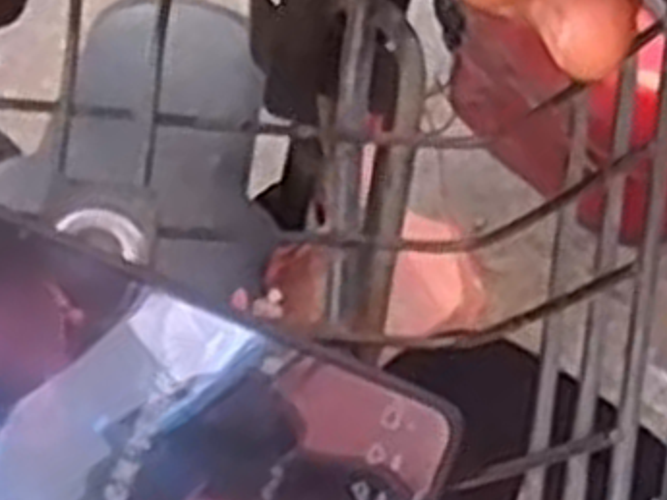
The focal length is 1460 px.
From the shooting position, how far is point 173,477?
0.363 m

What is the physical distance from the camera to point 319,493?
0.366 metres

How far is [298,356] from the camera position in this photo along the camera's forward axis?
37.2cm

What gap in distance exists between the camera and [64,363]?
364 millimetres

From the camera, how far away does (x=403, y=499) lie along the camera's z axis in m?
0.367

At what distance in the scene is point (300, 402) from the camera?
14.56 inches

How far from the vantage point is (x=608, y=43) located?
0.805 feet

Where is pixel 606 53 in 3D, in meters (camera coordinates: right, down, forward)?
(0.047, -0.034, 0.246)

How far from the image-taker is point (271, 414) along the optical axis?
0.368 metres

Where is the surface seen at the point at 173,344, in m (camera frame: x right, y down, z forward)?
(-0.039, 0.023, 0.368)

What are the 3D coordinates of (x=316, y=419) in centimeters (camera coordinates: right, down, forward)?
(-0.4, 4.3, 36.9)

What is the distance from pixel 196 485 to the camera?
36.3cm
